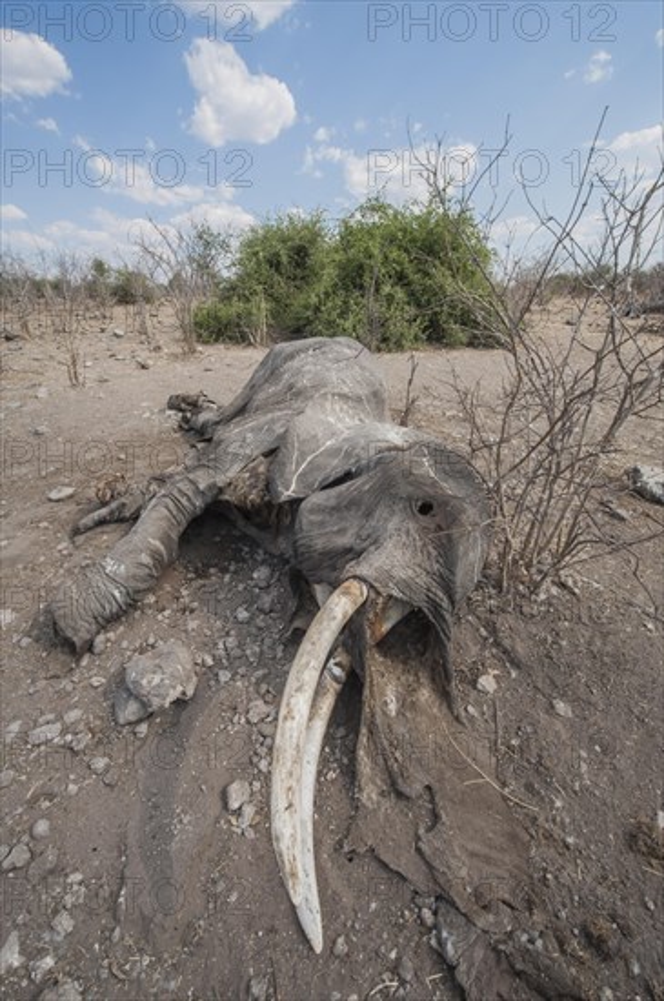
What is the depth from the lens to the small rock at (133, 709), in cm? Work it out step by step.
Edges: (124, 687), (124, 727)
True size across the view ≈ 16.1 cm
Size in pixels = 727 - 687 = 40 px
Focal length ≈ 570 px
Depth = focal length * true size / size in pixels = 570 * 16.1 / 40 = 229.4 cm
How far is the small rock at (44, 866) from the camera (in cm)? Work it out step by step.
Edges: (29, 878), (58, 850)
True size across the view ≈ 13.3 cm
Size in pixels = sqrt((58 - 29)^2 + (878 - 850)^2) = 40 px
Depth = focal length * true size / size in pixels = 570 * 13.3 / 40 = 189.5 cm
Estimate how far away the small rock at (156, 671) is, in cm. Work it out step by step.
Edges: (125, 687), (193, 659)
True size across the view ≈ 30.7 cm
Size in pixels = sqrt((193 - 125)^2 + (687 - 659)^2) = 74 px
Depth = focal length * true size / size in pixels = 570 * 30.7 / 74 = 236.5 cm
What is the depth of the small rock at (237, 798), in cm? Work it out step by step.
Edges: (237, 779), (237, 811)
True size across the view ≈ 11.9 cm
Size in pixels = 811 - 779 = 32 px
Depth = focal length * true size / size in pixels = 570 * 11.9 / 32 = 212.0 cm
